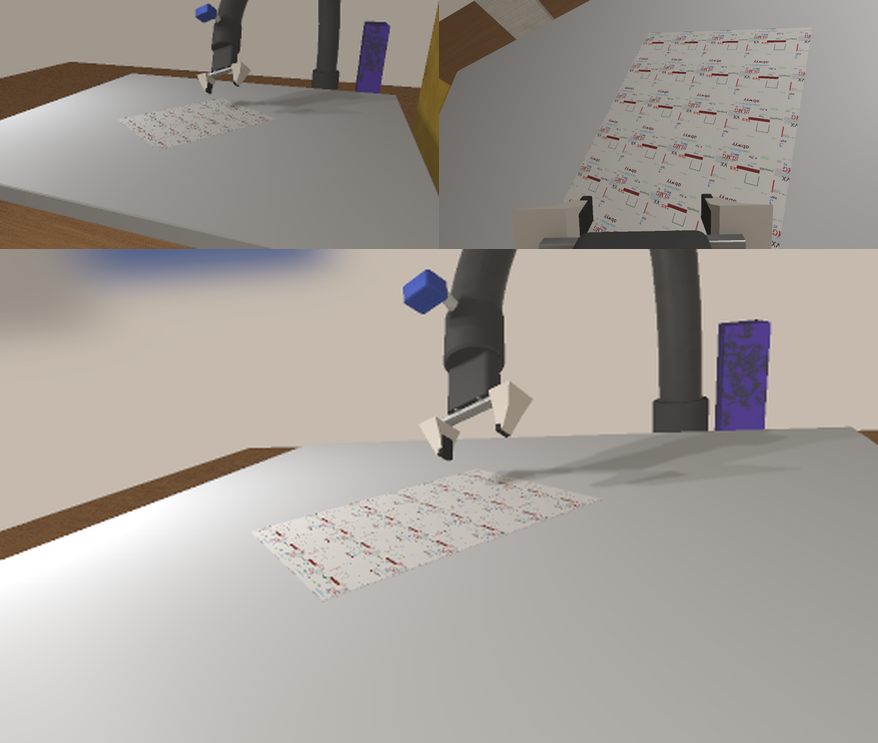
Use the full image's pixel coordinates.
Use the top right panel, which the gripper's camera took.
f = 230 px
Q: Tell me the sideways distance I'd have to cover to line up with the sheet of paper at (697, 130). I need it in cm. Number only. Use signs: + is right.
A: +4.9
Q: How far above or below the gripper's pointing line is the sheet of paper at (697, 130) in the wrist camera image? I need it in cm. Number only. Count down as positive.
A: -4.3
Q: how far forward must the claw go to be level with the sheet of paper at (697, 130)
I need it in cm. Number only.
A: 8.2
